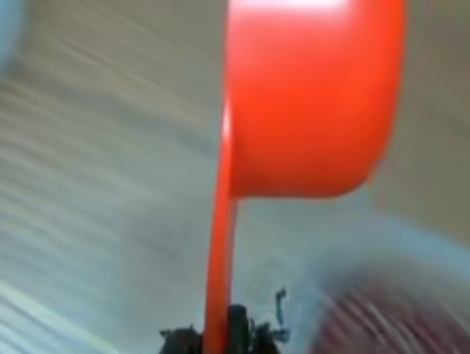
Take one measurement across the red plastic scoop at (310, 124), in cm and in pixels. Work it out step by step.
Actual size ≈ 2.8 cm
Edges: (223, 118), (390, 130)
Apparent size = √((390 − 223)² + (130 − 118)²) = 167 px
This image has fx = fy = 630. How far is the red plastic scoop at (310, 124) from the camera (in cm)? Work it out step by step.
Distance = focal length × actual size ÷ apparent size = 630 × 2.8 ÷ 167 = 10.6 cm
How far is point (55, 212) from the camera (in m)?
0.32
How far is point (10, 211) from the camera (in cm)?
31.2
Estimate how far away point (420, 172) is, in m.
0.36
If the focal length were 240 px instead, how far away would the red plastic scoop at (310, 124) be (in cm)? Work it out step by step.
Distance = focal length × actual size ÷ apparent size = 240 × 2.8 ÷ 167 = 4.0 cm
